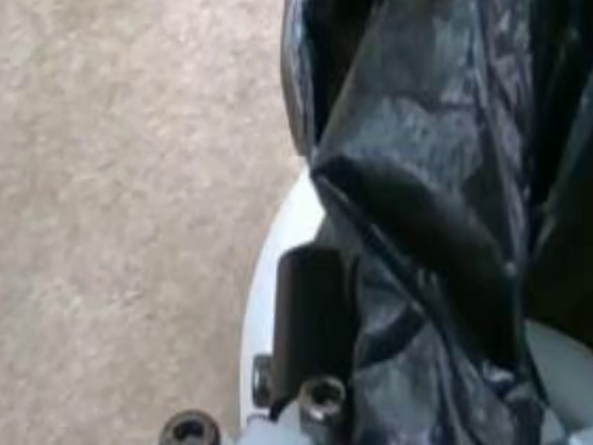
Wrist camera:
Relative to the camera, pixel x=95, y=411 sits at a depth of 352 millimeters.
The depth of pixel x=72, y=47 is 424 millimeters.
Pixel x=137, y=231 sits 391 millimeters from the camera.
